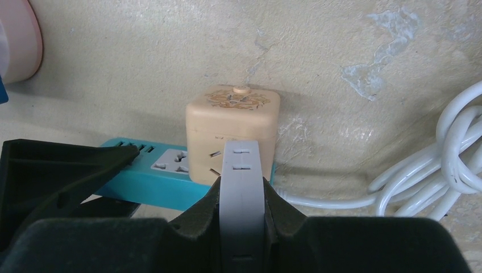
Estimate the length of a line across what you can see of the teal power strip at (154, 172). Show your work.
Actual span ≈ 5.5 cm
Endpoints: (150, 204), (159, 143)
Span in pixels = √((159 - 150)² + (204 - 143)²) = 62 px
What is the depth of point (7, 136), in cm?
26.7
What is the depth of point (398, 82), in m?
0.171
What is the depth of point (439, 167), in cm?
15.8
